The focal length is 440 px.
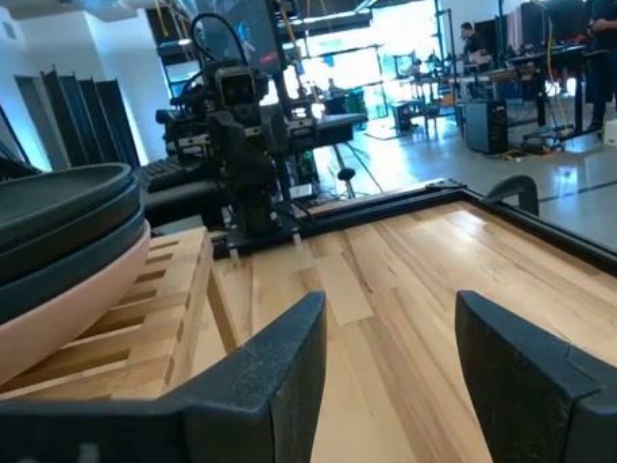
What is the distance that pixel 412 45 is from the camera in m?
5.260

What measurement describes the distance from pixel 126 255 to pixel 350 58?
18.263 feet

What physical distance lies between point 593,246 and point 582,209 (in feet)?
9.015

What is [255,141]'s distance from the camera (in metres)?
0.594

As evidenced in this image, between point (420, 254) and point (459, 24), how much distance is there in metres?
5.473

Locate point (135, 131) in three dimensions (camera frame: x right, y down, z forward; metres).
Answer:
(-2.052, -1.198, 5.498)

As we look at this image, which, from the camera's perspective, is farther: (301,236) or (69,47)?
(69,47)

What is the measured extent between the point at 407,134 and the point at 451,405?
5.825 metres

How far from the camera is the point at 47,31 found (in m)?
5.028

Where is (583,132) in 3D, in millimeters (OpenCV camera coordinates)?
(2942, -1055, 4375)

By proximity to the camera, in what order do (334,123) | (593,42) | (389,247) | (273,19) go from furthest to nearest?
(593,42)
(334,123)
(273,19)
(389,247)

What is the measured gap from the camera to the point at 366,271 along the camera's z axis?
0.583 metres

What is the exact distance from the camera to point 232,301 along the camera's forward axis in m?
0.590

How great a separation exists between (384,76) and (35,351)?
5.664 m

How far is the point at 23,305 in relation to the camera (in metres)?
0.141

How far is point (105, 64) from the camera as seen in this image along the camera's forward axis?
5.243m

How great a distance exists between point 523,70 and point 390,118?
5.542ft

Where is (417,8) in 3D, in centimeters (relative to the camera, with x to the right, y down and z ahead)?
(131.7, -267.5, 513.6)

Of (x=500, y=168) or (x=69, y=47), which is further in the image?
(x=69, y=47)

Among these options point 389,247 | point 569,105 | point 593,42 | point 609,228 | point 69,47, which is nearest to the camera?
point 389,247

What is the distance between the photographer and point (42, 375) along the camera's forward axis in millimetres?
162

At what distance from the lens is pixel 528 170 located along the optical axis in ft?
12.713

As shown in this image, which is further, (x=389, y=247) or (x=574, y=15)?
(x=574, y=15)
